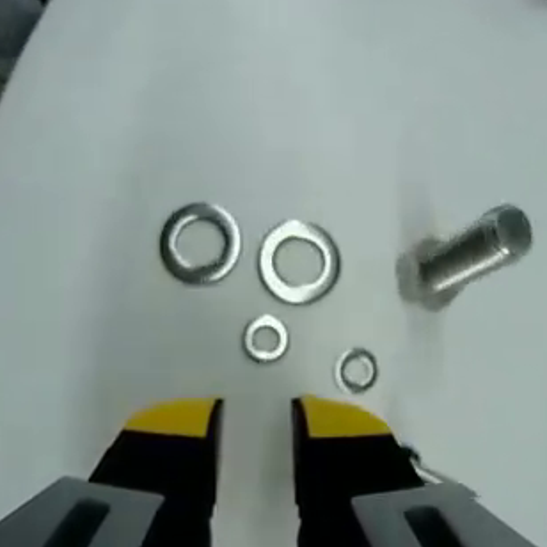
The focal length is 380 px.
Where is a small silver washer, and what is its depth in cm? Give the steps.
Pixel: (269, 324)
Edges: (266, 315), (266, 361)
Span in the image = 361 - 315 = 46 px
Actual span ≈ 1.9 cm
Depth = focal length × actual span / span in the image = 380 × 1.9 / 46 = 15.7 cm
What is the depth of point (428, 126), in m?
0.181
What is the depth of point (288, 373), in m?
0.142
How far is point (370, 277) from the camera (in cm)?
15.4
